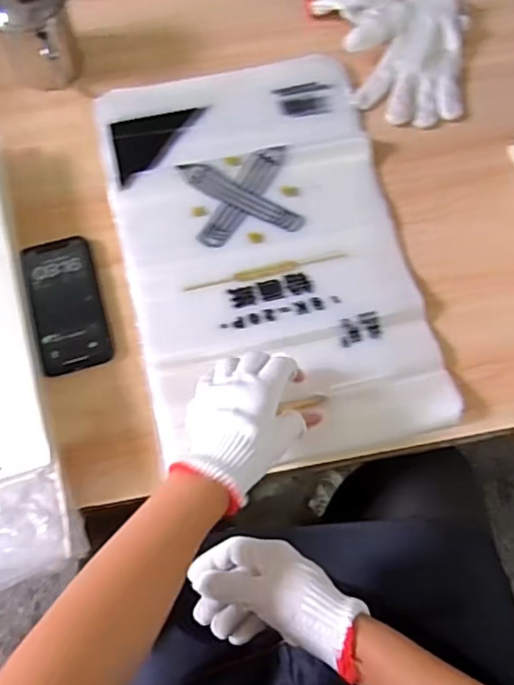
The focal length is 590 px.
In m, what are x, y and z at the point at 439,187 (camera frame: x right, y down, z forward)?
(0.212, -0.179, 0.696)

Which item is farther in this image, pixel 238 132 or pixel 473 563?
pixel 238 132

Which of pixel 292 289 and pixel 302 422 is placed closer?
pixel 302 422

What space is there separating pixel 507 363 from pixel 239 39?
55.6 cm

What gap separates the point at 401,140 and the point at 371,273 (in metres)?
0.19

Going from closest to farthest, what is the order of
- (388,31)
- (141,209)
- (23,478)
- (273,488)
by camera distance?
(23,478) → (141,209) → (388,31) → (273,488)

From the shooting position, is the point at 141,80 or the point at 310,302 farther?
the point at 141,80

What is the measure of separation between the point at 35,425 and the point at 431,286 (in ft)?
1.42

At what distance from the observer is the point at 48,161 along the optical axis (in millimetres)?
729

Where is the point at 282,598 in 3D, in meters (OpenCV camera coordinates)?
(0.020, 0.193, 0.437)

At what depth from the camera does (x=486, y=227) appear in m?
0.67

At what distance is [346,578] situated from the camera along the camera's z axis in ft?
2.05

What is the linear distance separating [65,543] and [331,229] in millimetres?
422

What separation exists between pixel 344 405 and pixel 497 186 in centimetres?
32.9

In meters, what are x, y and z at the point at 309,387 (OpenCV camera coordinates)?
(0.053, 0.046, 0.594)

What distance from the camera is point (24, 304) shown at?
584 millimetres

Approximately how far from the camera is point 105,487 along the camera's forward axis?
0.56 m

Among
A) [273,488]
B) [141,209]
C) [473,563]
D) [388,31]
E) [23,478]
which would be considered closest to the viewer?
[23,478]

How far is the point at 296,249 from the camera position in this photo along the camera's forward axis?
0.66 m

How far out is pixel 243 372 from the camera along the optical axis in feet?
1.70

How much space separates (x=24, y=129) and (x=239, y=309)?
0.36 m

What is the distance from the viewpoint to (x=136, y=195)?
674 millimetres

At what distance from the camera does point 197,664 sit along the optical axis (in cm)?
53.4
